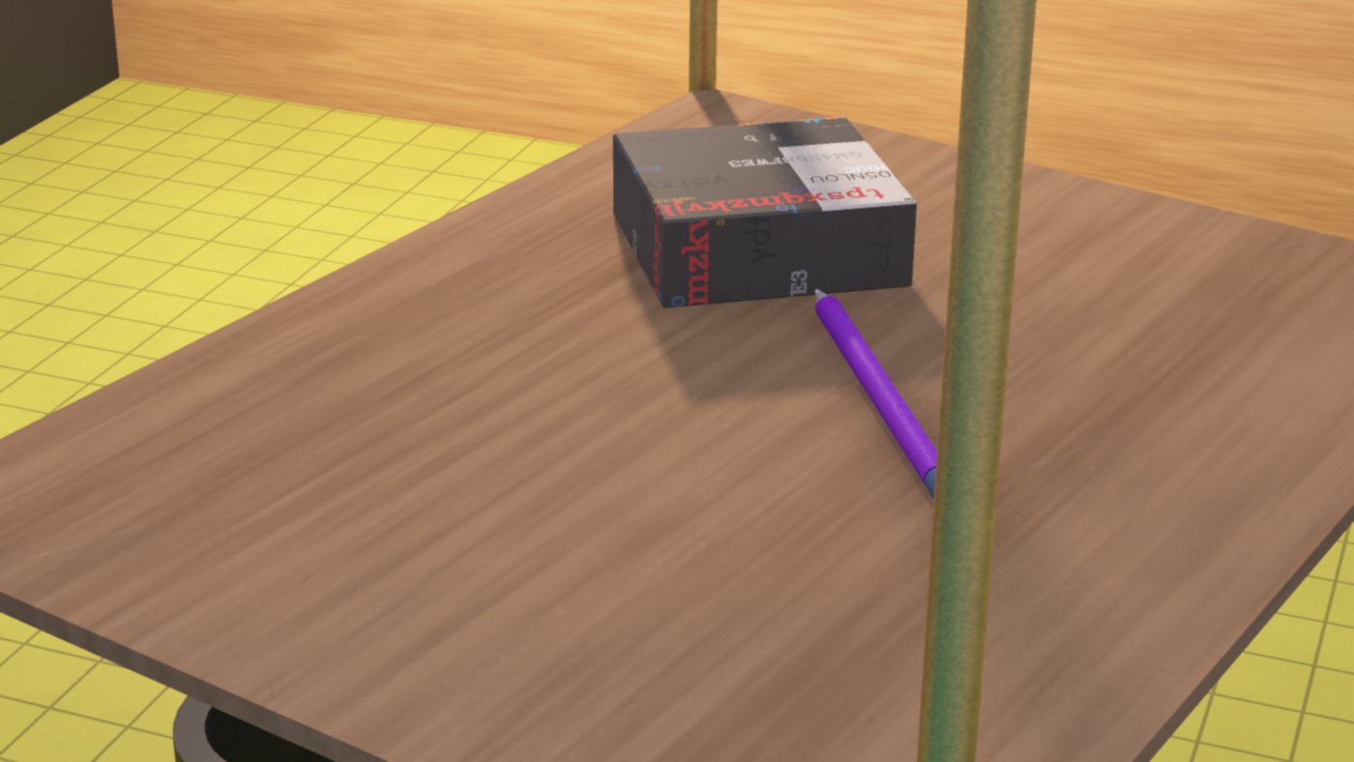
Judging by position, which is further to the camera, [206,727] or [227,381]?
[206,727]

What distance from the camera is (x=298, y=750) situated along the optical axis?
38.19 inches

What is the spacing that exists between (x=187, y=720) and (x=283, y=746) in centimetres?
6.0

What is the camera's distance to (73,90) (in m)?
1.651

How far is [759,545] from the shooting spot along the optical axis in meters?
0.589

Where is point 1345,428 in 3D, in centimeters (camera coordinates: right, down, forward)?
(18.0, 1.3, 64.7)

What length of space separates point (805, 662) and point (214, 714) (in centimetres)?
44.3

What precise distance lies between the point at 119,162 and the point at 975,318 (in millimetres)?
1256

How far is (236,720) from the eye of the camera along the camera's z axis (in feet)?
3.103

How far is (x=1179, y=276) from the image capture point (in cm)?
73.6

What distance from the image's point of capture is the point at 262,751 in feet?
3.157

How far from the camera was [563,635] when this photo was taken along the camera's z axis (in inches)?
21.73

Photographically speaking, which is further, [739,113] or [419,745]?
[739,113]

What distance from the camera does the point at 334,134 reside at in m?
1.606

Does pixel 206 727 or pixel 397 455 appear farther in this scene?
pixel 206 727

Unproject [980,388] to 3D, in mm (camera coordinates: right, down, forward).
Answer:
(48, 1, 382)

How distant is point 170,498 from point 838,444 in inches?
6.81
